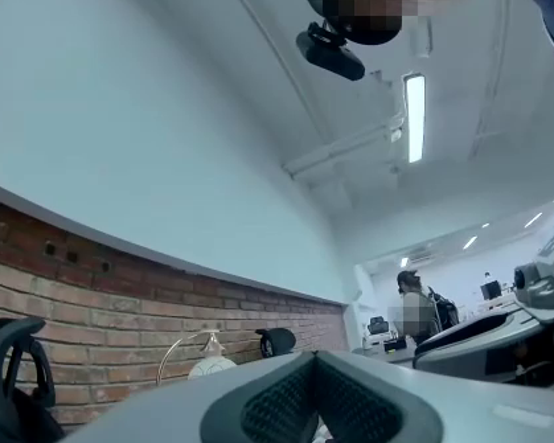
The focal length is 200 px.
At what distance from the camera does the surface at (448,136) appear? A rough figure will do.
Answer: About 2.5 m from the camera.
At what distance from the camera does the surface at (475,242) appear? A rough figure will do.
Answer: About 3.9 m from the camera.
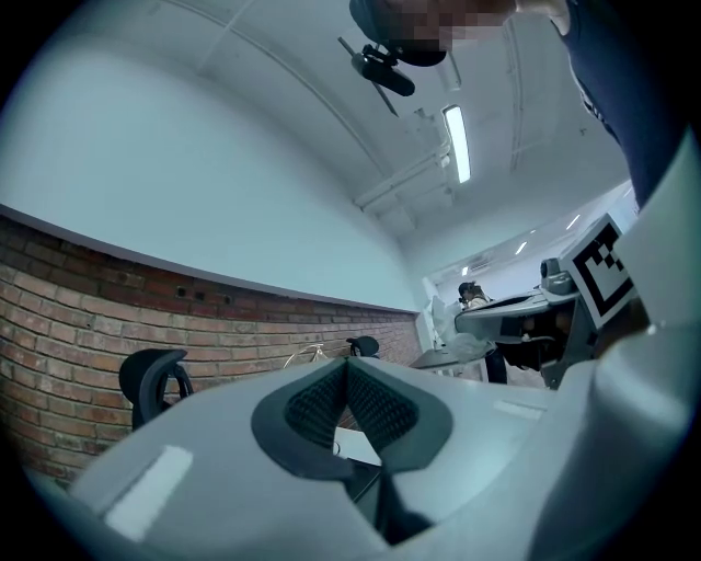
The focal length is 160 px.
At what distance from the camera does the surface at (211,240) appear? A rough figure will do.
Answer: About 0.5 m from the camera.
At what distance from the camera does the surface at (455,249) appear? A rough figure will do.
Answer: About 2.9 m from the camera.
